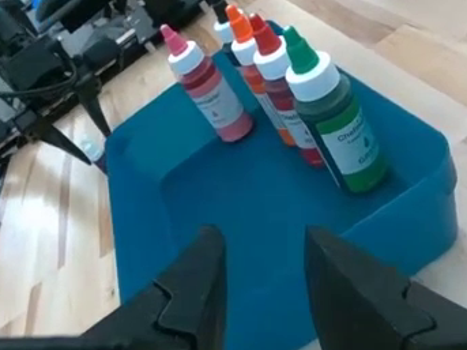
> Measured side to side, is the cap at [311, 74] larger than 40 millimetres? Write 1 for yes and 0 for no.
0
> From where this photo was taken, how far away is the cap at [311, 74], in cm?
About 23.8 centimetres from the camera.
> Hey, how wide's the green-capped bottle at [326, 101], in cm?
Around 3.2 centimetres, I'd say.
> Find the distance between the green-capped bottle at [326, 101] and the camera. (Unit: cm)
Depth: 24.2 centimetres.
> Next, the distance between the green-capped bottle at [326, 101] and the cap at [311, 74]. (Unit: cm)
Somewhere around 1.7 centimetres.
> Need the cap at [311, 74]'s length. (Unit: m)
Roughly 0.041 metres.
